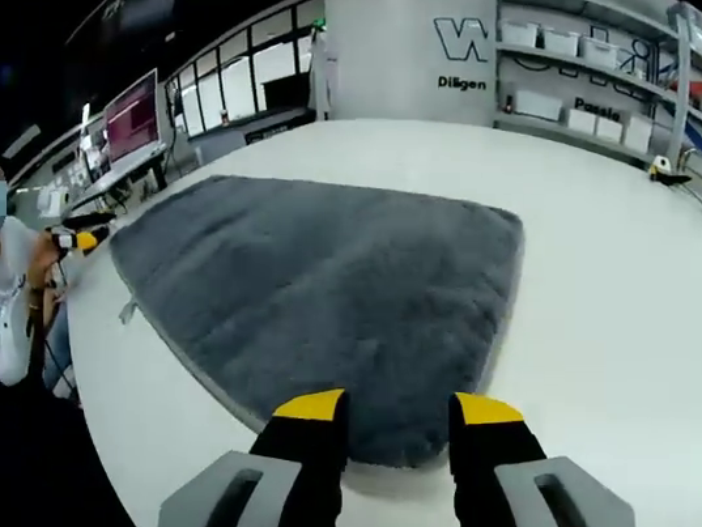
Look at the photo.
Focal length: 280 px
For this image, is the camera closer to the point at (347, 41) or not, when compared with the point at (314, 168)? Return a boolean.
false
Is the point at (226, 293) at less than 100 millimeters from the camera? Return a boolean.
false
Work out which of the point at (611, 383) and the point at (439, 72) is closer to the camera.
Looks like the point at (611, 383).
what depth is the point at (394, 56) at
About 2128 millimeters.
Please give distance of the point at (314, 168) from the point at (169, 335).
Roughly 432 millimeters.
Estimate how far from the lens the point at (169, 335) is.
It's about 210 millimeters away.
